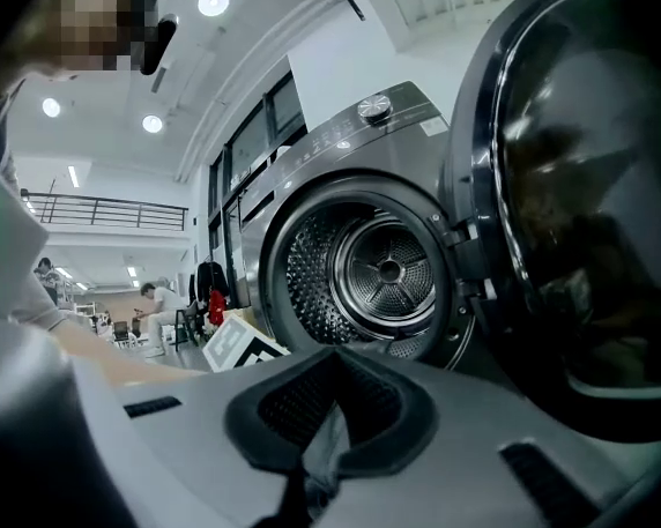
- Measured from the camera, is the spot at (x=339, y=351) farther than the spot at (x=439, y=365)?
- no
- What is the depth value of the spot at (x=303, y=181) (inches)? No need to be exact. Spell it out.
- fourteen inches
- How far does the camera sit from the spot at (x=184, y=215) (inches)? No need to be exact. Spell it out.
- one hundred sixty-two inches
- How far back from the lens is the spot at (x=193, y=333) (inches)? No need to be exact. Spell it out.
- one hundred three inches
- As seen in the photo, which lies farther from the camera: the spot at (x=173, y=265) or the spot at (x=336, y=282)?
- the spot at (x=173, y=265)
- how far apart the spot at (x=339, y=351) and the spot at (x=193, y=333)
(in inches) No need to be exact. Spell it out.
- one hundred forty-eight inches
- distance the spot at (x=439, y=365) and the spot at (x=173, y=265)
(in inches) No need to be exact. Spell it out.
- two hundred thirty-six inches
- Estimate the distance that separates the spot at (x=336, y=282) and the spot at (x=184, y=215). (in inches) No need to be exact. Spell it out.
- two hundred twenty-one inches
